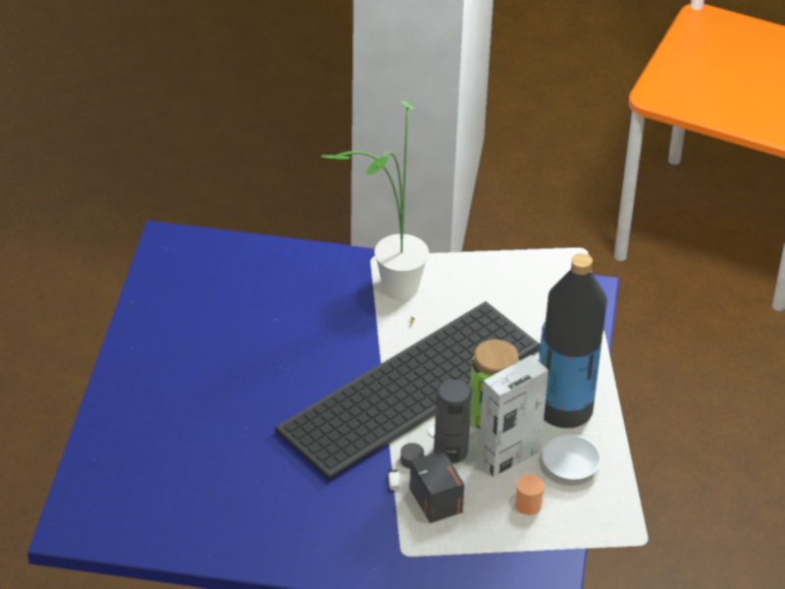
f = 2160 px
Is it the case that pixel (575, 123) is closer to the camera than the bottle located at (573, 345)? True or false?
false
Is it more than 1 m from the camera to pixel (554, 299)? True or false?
true
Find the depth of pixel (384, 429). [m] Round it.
3.3
